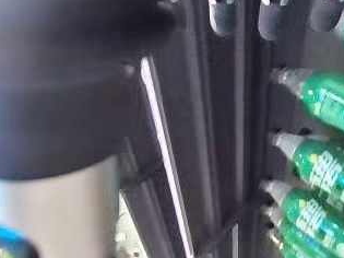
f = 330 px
Prompt: is the camera less than 100mm away from the spot at pixel (33, 157)
(Y/N)
Response: Y

Prompt: is the camera less than 730mm away from the spot at pixel (340, 81)
(Y/N)
Response: Y

Prompt: is the camera less than 200mm away from the spot at pixel (171, 27)
(Y/N)
Response: Y

